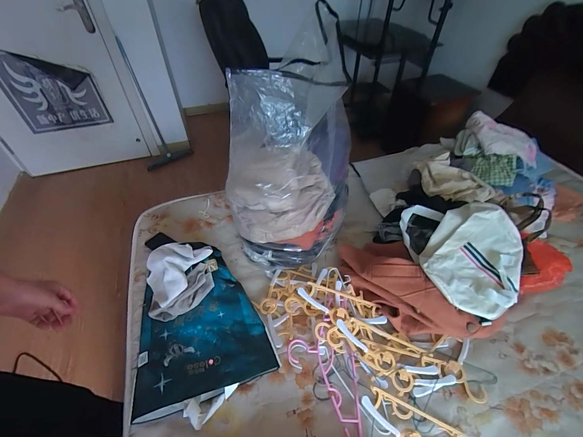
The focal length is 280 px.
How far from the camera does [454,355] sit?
0.803 m

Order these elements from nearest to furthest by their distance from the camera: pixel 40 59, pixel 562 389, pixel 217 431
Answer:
pixel 217 431 → pixel 562 389 → pixel 40 59

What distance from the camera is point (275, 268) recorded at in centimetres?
99.8

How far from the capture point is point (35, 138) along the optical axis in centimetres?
204.2

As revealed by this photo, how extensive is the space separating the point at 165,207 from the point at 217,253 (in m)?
0.468

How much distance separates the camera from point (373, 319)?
84.3cm

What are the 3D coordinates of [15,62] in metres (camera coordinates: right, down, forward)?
(-1.656, -0.937, 1.690)

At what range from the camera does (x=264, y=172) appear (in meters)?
0.774

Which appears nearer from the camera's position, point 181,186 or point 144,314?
point 144,314

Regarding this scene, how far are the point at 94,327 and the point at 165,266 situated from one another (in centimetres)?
78.2

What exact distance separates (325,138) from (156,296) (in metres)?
0.695

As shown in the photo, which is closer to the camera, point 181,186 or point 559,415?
point 559,415

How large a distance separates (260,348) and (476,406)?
22.66 inches

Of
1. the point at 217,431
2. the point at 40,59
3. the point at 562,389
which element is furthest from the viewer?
the point at 40,59

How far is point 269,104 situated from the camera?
0.523 metres

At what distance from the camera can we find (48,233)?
2.047m

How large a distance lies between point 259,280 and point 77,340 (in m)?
0.951

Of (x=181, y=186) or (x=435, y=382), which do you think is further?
(x=181, y=186)

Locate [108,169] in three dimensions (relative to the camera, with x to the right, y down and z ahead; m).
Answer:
(-1.503, -0.406, 2.315)

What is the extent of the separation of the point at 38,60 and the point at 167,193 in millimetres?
1075

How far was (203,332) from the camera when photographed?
0.801m

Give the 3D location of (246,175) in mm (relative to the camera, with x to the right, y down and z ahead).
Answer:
(-127, -120, 785)

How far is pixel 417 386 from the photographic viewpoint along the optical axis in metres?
0.741
